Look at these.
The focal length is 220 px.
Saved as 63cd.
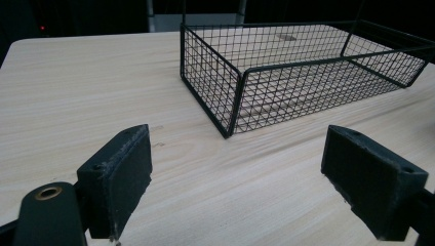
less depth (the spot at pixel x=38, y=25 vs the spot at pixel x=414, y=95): The spot at pixel x=414, y=95
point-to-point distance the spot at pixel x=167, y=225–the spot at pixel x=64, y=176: 10.2 cm
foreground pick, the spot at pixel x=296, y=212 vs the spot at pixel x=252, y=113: The spot at pixel x=296, y=212
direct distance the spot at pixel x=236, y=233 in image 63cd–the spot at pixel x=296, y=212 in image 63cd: 5.5 cm
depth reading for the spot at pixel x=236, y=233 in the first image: 16.7 cm
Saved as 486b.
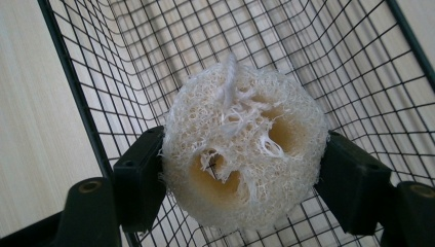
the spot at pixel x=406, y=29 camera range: 9.7 cm
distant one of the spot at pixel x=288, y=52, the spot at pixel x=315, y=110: The spot at pixel x=288, y=52
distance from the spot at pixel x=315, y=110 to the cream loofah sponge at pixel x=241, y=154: 3.0 cm
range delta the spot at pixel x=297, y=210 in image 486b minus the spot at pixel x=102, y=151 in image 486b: 6.7 cm
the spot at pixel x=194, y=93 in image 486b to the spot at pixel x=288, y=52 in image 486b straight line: 13.1 cm
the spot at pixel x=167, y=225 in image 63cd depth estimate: 16.6 cm
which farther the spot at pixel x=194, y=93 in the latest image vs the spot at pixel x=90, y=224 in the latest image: The spot at pixel x=194, y=93 in the latest image
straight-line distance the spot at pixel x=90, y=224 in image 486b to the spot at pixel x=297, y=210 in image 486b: 15.4 cm
